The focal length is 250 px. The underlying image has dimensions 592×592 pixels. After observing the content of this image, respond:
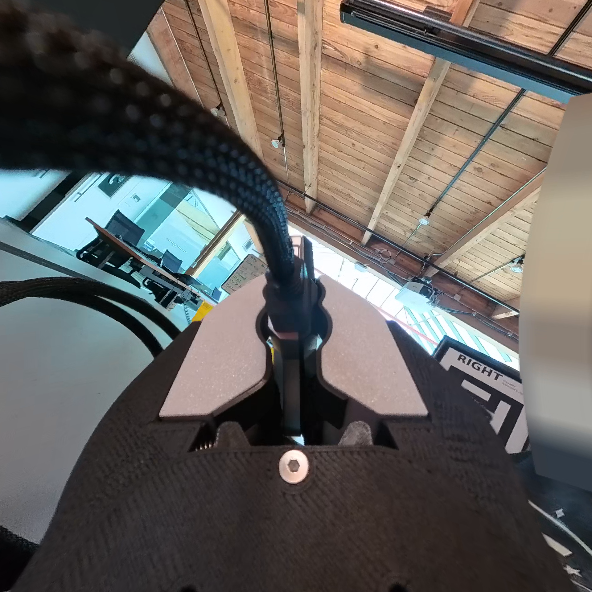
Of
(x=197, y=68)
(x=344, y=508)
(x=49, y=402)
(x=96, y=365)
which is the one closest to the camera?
(x=344, y=508)

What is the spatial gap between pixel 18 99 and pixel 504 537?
94 millimetres

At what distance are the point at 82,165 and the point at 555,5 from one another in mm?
2810

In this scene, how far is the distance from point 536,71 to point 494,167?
1100 mm

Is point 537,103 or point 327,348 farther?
point 537,103

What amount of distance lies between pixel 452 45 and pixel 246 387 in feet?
8.174

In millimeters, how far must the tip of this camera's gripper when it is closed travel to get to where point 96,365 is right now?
244

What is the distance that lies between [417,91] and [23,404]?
126.50 inches

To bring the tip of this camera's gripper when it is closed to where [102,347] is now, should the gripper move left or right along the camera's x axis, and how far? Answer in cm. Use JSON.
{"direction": "left", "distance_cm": 23.1}

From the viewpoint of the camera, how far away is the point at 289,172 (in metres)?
4.608

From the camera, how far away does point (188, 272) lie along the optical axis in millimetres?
4806

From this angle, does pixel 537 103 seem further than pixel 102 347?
Yes

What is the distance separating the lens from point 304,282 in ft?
0.299

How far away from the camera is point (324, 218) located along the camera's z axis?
495.5 centimetres

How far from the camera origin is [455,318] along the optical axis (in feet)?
13.840

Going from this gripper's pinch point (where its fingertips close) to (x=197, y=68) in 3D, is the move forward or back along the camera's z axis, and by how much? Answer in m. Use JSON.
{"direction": "forward", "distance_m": 3.646}

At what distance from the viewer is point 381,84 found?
2.458m

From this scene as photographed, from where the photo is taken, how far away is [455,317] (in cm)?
422.7

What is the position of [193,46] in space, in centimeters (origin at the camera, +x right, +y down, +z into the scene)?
(-143.0, -348.7, 346.6)

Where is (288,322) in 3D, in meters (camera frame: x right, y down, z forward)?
(-0.003, 0.010, 0.092)

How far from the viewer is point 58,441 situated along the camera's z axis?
15.1 centimetres

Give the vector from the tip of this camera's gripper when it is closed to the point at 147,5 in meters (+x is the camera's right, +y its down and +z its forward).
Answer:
(-0.280, -0.538, 0.325)

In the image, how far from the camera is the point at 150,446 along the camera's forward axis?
0.056 metres

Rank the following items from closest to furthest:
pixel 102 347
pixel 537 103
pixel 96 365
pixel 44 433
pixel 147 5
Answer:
pixel 44 433
pixel 96 365
pixel 102 347
pixel 147 5
pixel 537 103

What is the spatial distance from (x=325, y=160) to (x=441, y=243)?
2.184m

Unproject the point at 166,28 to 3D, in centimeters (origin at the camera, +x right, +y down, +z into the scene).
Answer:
(-178.4, -368.5, 342.5)
